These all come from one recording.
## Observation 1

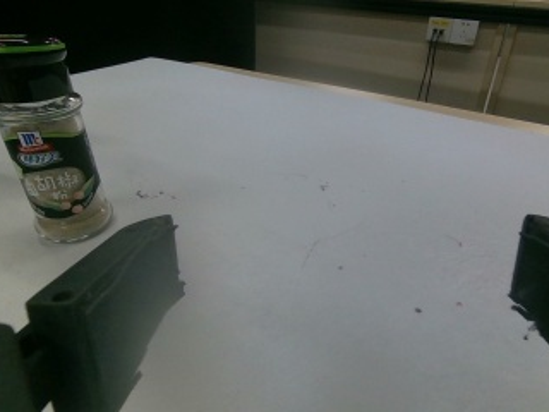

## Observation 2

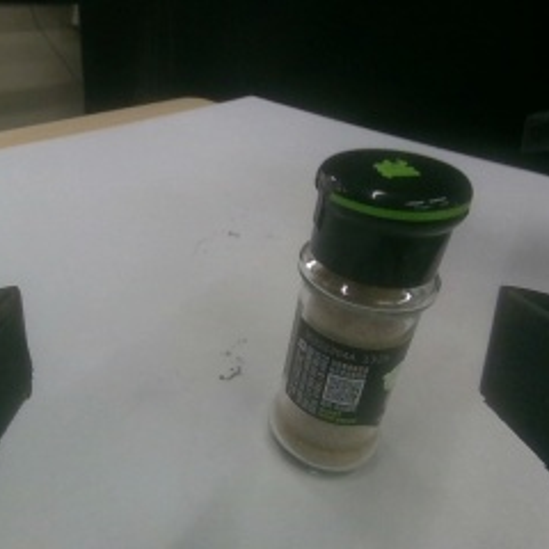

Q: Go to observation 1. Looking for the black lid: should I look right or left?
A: left
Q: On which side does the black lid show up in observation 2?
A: right
